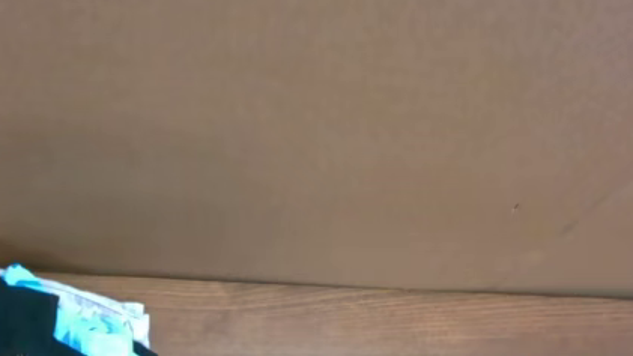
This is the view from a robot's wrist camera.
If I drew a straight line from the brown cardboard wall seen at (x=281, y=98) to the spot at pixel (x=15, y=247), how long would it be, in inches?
Roughly 16.2 in.

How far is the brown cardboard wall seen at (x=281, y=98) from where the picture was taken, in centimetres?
Roughly 42.3 cm.

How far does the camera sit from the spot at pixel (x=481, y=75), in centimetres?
Roughly 42.1 cm.

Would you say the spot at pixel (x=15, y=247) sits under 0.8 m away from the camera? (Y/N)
Y.

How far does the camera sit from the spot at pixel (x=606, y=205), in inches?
Roughly 23.6 in.

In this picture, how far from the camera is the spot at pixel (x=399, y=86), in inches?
Roughly 16.7 in.

